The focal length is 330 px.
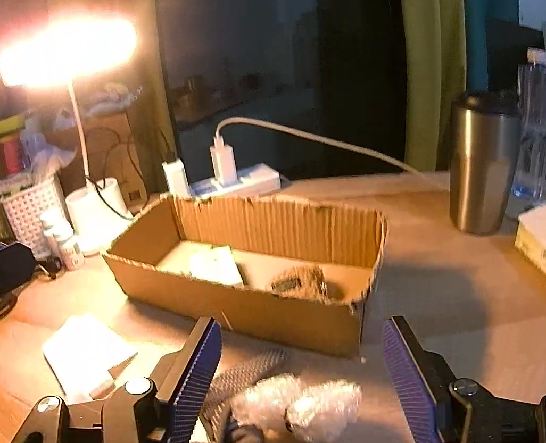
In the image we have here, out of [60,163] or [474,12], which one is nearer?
[60,163]

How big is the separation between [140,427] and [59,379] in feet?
0.841

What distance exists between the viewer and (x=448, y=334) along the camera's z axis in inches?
9.18

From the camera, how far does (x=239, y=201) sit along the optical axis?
35.6cm

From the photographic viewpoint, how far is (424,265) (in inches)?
12.48

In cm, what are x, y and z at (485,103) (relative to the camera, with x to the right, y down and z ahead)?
(21.9, -12.8, 27.5)

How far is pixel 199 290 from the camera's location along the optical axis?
252mm

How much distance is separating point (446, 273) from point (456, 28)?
2.713 feet

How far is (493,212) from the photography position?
0.323 meters

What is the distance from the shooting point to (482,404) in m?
0.057

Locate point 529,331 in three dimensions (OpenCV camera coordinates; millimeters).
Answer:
(221, 94, 209)

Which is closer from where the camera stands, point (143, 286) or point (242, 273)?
point (143, 286)

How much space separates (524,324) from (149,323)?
1.169 ft

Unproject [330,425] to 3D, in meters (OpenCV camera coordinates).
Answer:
(0.031, 0.115, 0.157)

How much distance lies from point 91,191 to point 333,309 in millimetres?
421

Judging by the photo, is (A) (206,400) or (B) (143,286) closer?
(A) (206,400)

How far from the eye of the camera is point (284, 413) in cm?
17.1

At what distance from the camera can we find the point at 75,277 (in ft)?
1.259

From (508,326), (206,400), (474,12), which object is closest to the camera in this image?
(206,400)

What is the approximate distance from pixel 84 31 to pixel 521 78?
1.820 feet

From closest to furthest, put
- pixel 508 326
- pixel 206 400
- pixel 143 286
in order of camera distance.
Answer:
1. pixel 206 400
2. pixel 508 326
3. pixel 143 286

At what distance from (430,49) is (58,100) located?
901 millimetres

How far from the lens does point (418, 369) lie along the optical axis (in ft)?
0.253
